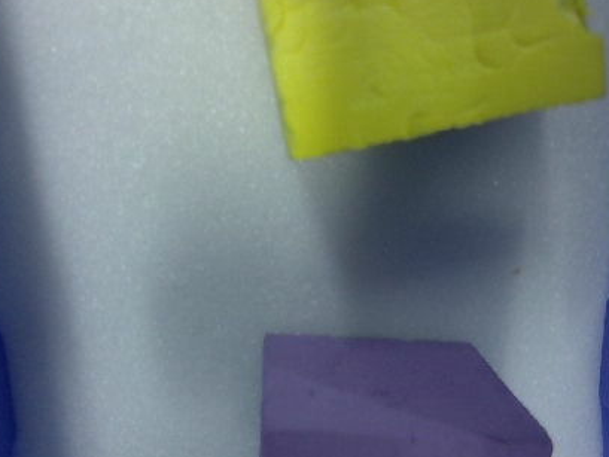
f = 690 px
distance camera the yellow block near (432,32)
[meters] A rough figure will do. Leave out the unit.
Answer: 0.12
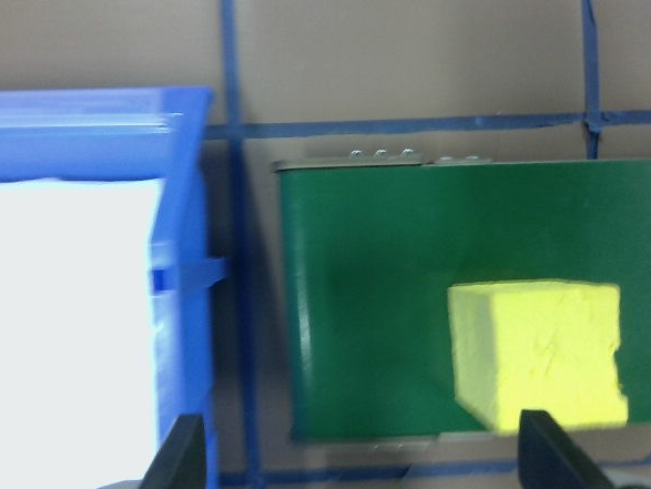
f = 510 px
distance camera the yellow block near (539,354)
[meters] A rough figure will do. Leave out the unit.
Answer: 0.24
